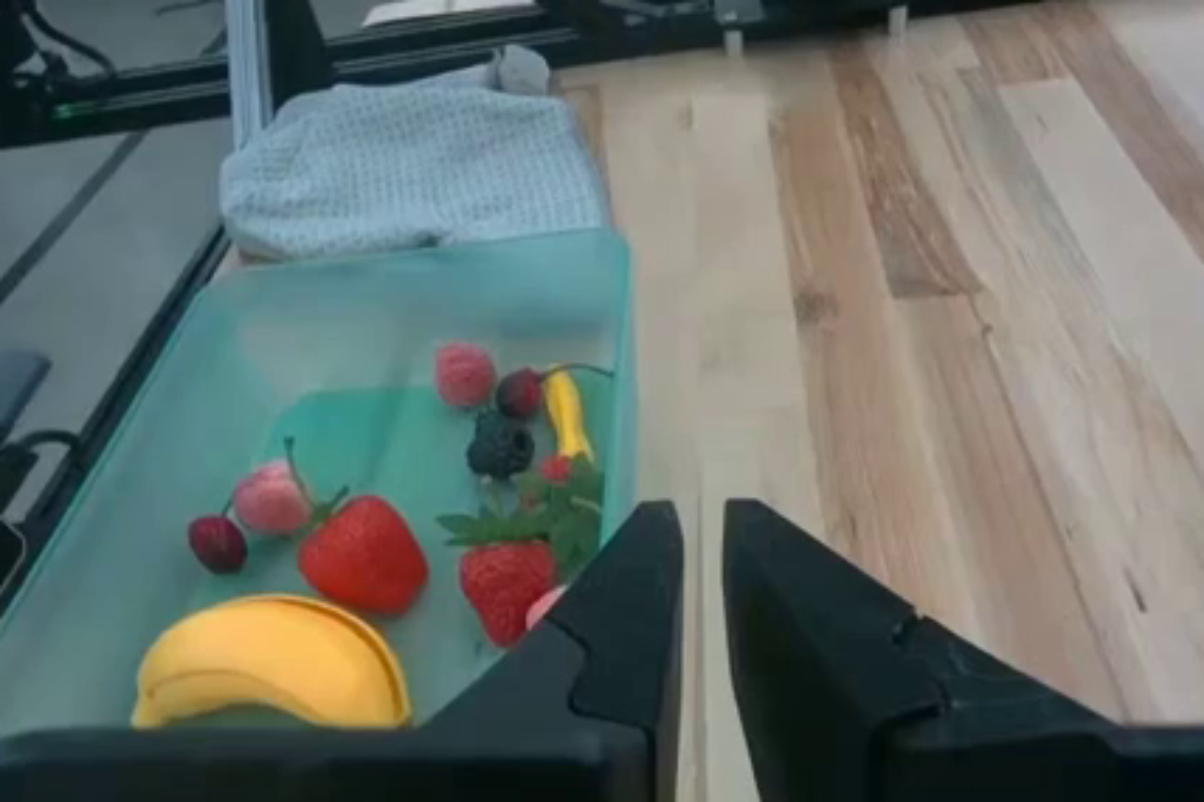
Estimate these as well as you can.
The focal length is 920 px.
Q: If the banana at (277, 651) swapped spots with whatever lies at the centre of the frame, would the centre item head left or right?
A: left
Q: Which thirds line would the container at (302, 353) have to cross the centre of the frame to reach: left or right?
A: right
